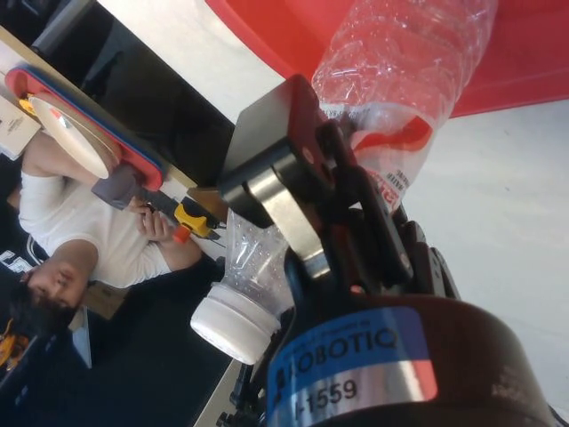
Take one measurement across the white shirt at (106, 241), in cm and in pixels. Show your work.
Physical size ≈ 53.0 cm
Edge pixels: (21, 195), (163, 272)
Size in pixels = √((163 − 21)² + (272 − 195)²) = 162 px
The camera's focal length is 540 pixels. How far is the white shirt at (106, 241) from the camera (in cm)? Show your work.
Depth = focal length × physical size / size in pixels = 540 × 53.0 / 162 = 176.7 cm
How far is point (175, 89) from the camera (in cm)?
165.4
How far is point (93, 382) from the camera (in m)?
3.061
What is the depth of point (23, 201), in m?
1.712
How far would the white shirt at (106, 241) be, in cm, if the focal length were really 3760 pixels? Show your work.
Depth = focal length × physical size / size in pixels = 3760 × 53.0 / 162 = 1230.1 cm
